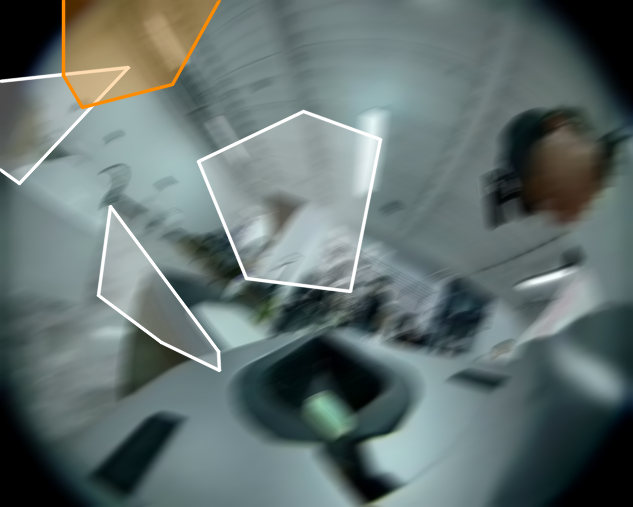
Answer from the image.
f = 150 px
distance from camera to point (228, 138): 2.3m
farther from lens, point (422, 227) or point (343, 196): Point (343, 196)
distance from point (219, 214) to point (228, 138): 2.5m
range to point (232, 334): 0.4m
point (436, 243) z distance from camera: 2.4m
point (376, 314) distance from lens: 2.3m
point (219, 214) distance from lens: 4.1m
